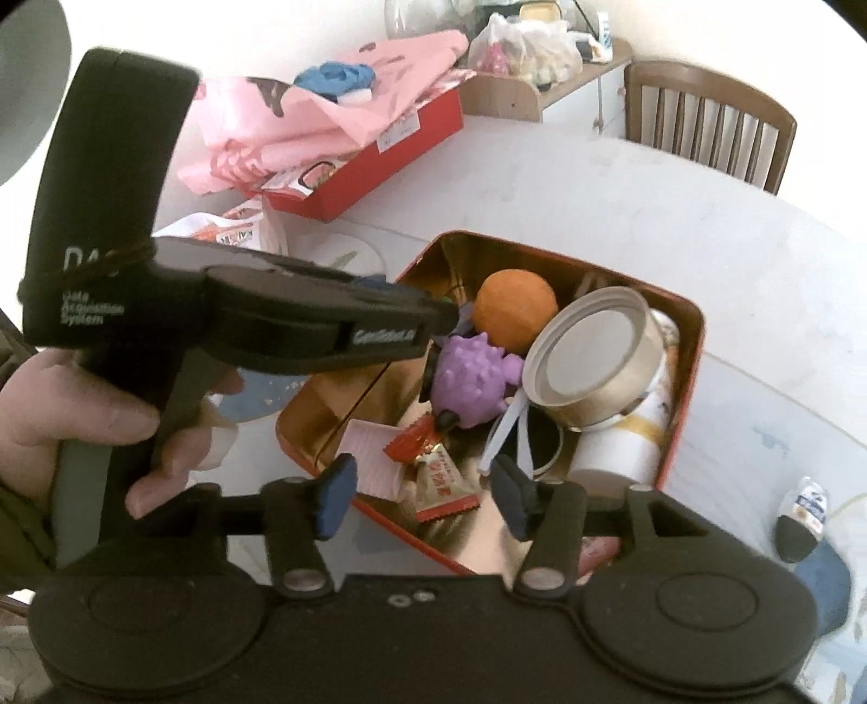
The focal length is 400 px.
**How far should the jaws open to grab the purple knobbly toy at pixel <474, 372> (m)? Round it. Tell me briefly.**
The breadth of the purple knobbly toy at pixel <474, 372> is about 0.04 metres.

**What's the z-distance of the red candy wrapper at pixel <444, 495> from the camera (m)? Round it. Tell me briefly.**
The camera sees the red candy wrapper at pixel <444, 495> at a depth of 0.21 metres.

